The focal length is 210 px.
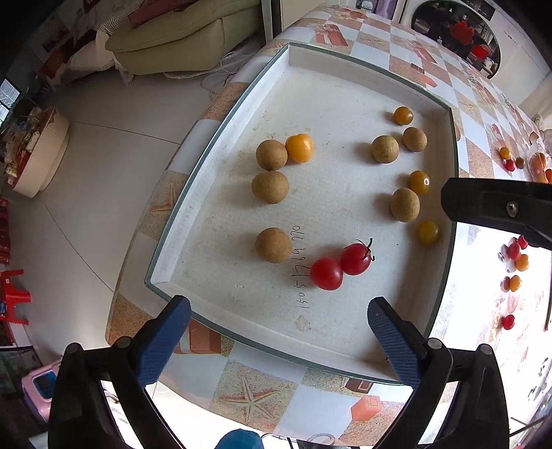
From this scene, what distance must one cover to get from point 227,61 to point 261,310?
4.370 feet

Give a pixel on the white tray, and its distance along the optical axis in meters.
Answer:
(345, 359), 0.144 meters

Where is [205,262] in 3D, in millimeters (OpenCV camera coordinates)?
(-60, 22, 166)

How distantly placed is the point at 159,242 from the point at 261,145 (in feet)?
0.35

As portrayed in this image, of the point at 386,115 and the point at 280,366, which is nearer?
the point at 280,366

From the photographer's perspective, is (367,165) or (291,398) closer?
(291,398)

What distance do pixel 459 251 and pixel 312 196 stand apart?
0.17 meters

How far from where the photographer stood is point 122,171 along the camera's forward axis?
0.86 metres

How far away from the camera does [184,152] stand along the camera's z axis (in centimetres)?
18.8

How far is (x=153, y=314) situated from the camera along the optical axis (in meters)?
0.16

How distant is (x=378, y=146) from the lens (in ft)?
0.52

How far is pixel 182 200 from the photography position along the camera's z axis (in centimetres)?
14.6

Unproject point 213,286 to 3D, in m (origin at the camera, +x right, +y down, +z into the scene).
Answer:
(-0.052, 0.041, 0.162)

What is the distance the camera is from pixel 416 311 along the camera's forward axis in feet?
0.47

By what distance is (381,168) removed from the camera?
0.571 ft

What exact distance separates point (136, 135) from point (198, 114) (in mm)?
397

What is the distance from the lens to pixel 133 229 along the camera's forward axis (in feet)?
2.62

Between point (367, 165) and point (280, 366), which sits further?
point (367, 165)
